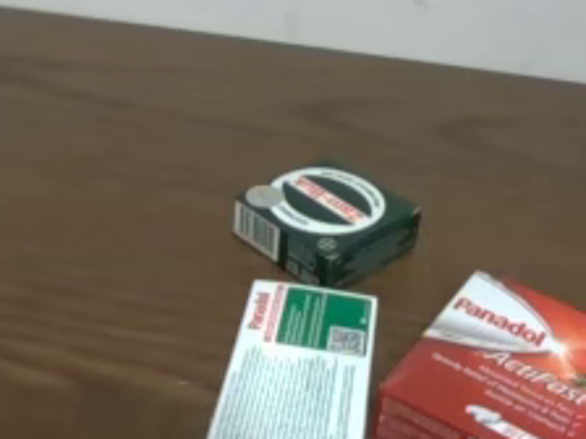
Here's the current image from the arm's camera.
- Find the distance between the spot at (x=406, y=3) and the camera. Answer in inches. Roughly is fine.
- Roughly 23 inches.
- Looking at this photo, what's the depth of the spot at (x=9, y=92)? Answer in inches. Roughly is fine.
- It's roughly 20 inches from the lens.
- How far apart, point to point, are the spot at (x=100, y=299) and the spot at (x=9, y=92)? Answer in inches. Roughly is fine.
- Close to 8 inches.
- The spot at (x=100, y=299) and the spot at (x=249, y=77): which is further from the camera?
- The spot at (x=249, y=77) is further.
